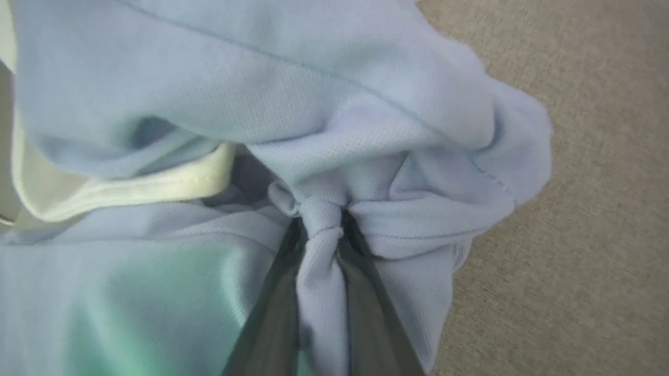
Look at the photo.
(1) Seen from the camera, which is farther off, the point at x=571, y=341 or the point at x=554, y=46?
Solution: The point at x=554, y=46
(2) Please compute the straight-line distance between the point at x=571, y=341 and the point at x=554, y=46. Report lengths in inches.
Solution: 6.6 in
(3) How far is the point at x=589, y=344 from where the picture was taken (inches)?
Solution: 4.4 in
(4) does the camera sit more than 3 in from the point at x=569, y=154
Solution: Yes
